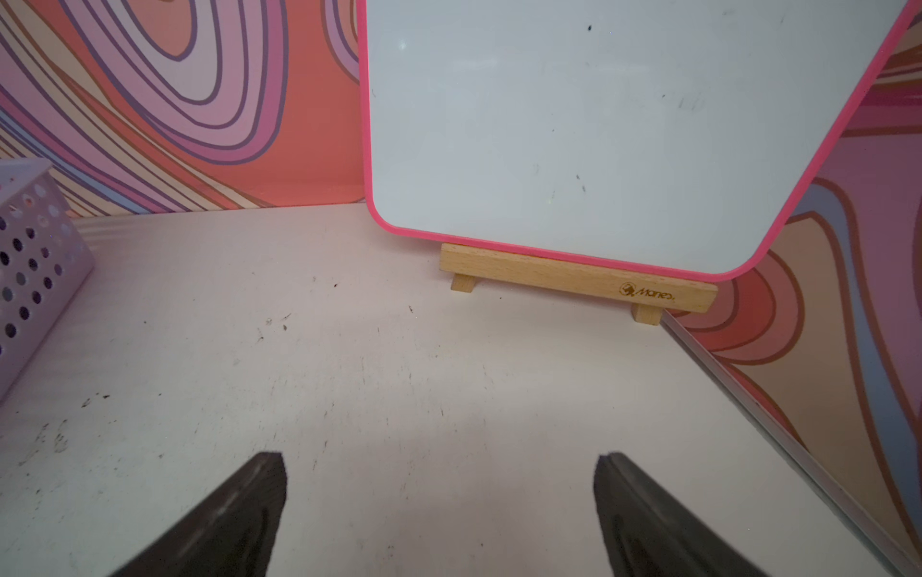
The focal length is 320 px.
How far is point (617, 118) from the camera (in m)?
0.198
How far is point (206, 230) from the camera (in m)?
0.331
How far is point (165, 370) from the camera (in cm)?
21.1
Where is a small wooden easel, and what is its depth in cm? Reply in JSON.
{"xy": [654, 293], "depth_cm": 23.9}
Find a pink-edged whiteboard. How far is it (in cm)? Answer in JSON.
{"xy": [610, 133], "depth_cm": 20.3}
